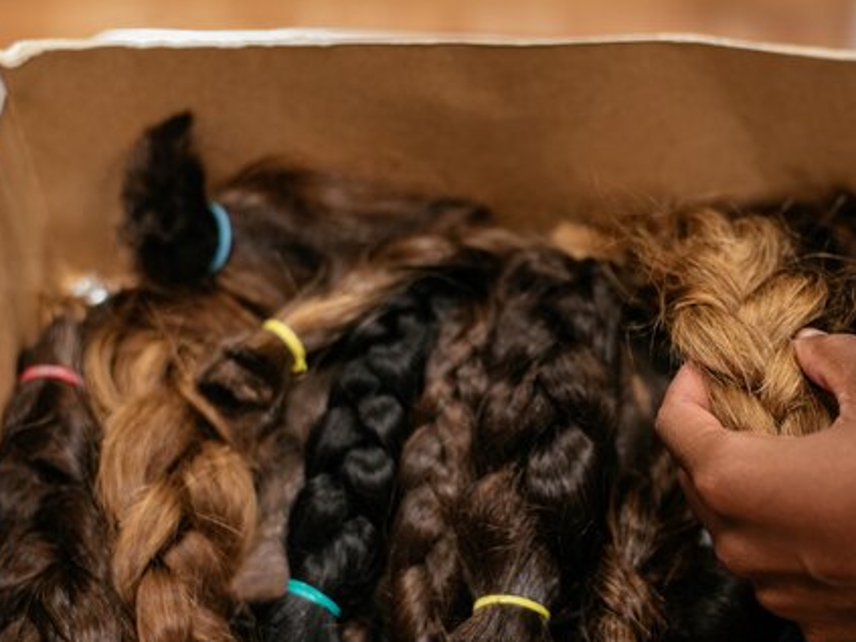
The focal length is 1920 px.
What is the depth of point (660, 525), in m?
0.71
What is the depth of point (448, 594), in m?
0.69
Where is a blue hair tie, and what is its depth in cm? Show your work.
Position in the image: (221, 237)
Endpoints: (219, 203), (219, 270)
Size in pixels = 270 - 203 = 67 px
Physical size ≈ 2.7 cm
Depth = focal length * physical size / size in pixels = 1920 * 2.7 / 67 = 77.4 cm
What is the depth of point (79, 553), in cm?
70.4
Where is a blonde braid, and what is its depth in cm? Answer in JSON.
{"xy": [772, 395], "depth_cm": 66.6}
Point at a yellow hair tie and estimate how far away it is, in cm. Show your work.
Position in the image: (512, 602)
Endpoints: (474, 600), (551, 614)
Size in pixels = sqrt((551 - 474)^2 + (614 - 600)^2) = 78 px
Physical size ≈ 2.7 cm
Depth = focal length * physical size / size in pixels = 1920 * 2.7 / 78 = 66.5 cm
